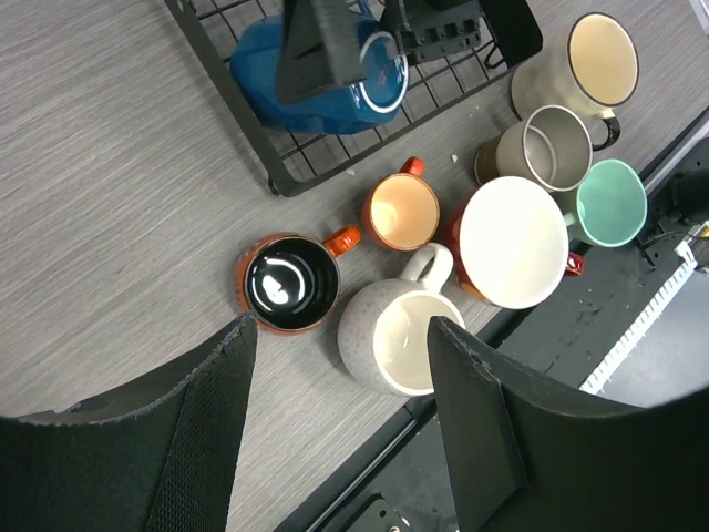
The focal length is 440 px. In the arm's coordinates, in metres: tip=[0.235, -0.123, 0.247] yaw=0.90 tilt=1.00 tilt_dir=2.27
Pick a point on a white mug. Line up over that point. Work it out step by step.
White mug: pixel (378, 360)
Where the gripper would land: (271, 314)
Offset right in the image ≈ 0.070 m
Offset up in the image ≈ -0.033 m
Image right, in the arm's axes = (cos(yaw), sin(yaw)) = (cos(0.90), sin(0.90)) = (0.622, 0.783)
Image up, in the arm's axes = (-sin(yaw), cos(yaw)) = (-0.783, 0.622)
Move = offset right · image right + offset up · image up = 0.070 · (0.622, 0.783) + (-0.033) · (-0.783, 0.622) = (0.069, 0.034) m
Target = tip + move = (0.235, -0.123) + (0.069, 0.034) = (0.304, -0.089) m
Length of the move = √(0.069² + 0.034²) = 0.077 m
Lined up before the move (within 0.02 m)? 0.077 ≥ 0.02, so no
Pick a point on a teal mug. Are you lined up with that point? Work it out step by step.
Teal mug: pixel (604, 211)
Where the gripper would land: (271, 314)
Offset right in the image ≈ 0.359 m
Offset up in the image ≈ 0.110 m
Image right, in the arm's axes = (cos(yaw), sin(yaw)) = (cos(0.90), sin(0.90)) = (0.622, 0.783)
Image up, in the arm's axes = (-sin(yaw), cos(yaw)) = (-0.783, 0.622)
Move = offset right · image right + offset up · image up = 0.359 · (0.622, 0.783) + 0.110 · (-0.783, 0.622) = (0.137, 0.350) m
Target = tip + move = (0.235, -0.123) + (0.137, 0.350) = (0.372, 0.227) m
Length of the move = √(0.137² + 0.350²) = 0.376 m
Lined up (within 0.02 m)? 0.376 ≥ 0.02, so no
